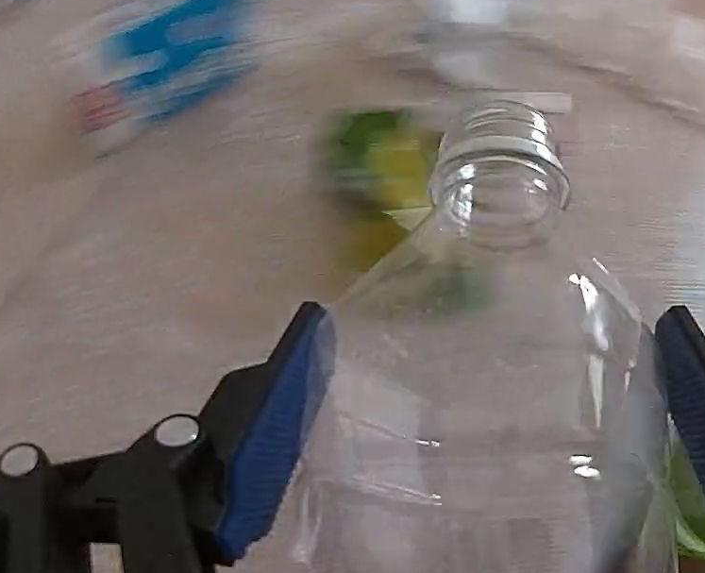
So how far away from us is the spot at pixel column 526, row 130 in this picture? about 14 centimeters
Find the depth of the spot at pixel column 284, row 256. about 29 centimeters
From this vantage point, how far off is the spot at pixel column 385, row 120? about 29 centimeters
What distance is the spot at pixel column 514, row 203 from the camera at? about 14 centimeters
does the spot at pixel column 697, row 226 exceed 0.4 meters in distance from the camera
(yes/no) no
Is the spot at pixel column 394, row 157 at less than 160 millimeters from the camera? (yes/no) no
